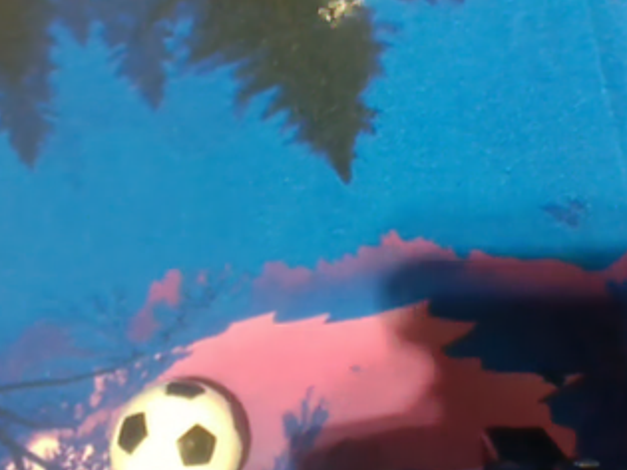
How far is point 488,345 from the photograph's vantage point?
26.0cm

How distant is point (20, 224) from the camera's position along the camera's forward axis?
267mm

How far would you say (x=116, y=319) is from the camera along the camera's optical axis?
26.8cm

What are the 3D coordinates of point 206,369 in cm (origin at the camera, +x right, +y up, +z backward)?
(-3.2, -4.0, -26.8)

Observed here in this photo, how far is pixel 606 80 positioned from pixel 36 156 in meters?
0.163

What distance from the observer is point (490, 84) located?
250 millimetres

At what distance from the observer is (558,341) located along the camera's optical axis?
25.8 cm

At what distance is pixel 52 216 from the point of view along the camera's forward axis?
0.874ft

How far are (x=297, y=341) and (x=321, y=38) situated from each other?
87 mm

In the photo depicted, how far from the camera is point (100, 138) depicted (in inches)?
10.32

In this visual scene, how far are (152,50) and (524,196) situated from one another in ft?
0.371

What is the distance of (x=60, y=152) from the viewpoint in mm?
264

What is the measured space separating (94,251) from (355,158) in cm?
8.1

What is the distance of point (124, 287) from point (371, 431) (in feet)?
0.276

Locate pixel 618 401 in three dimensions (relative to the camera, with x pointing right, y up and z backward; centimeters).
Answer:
(8.9, -4.9, -25.8)

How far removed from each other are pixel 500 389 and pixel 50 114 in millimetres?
152

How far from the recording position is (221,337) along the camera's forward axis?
0.266m

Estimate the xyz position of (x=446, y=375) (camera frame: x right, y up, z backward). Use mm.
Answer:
(39, -41, -262)
